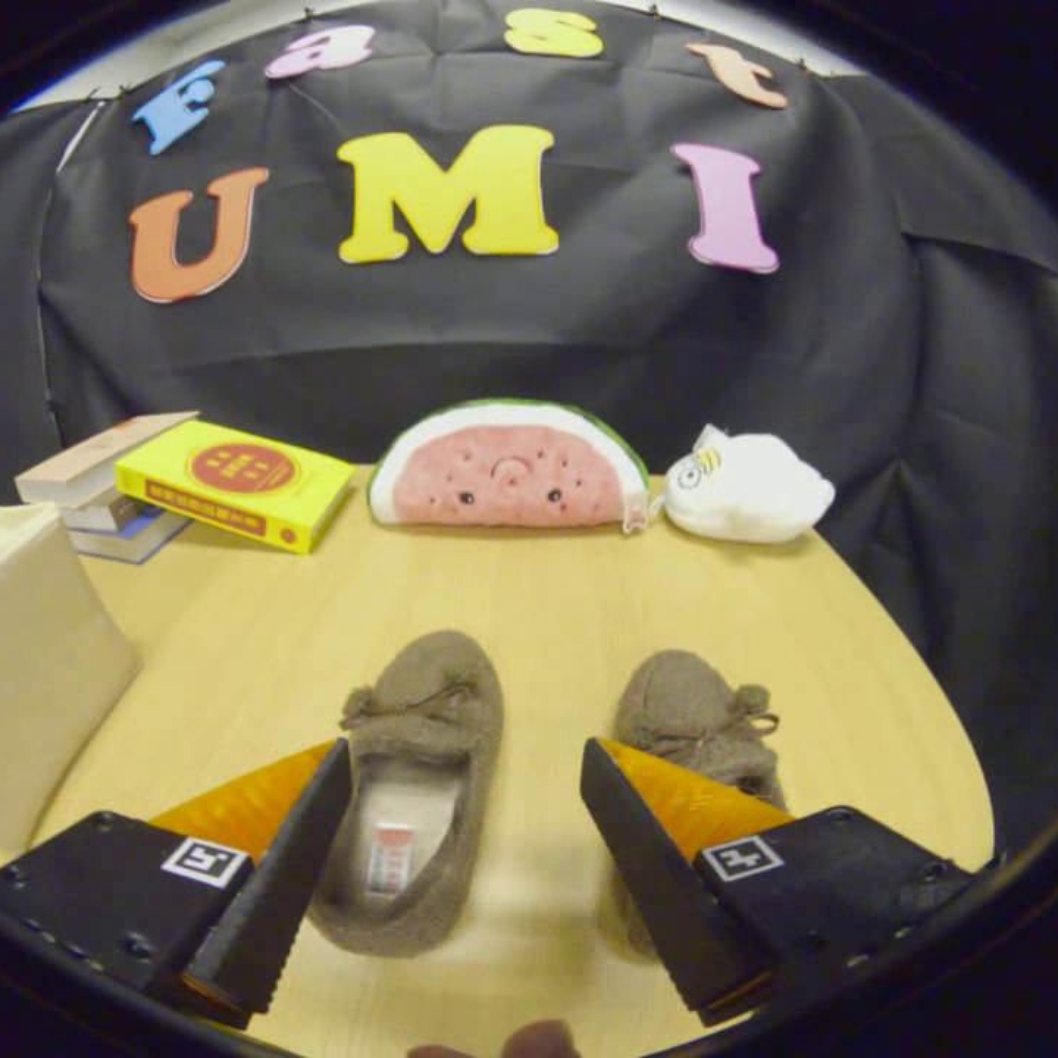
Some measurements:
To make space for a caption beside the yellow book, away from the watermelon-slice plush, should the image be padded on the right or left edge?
Left.
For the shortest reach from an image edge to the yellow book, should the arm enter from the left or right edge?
Left.
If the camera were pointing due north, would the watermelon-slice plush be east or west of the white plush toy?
West.
